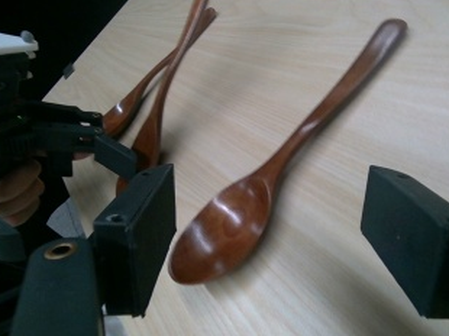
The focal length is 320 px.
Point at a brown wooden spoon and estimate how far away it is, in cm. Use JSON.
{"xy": [216, 244], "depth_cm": 15.6}
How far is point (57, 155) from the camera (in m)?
0.245
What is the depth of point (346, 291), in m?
0.126
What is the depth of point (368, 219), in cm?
9.6
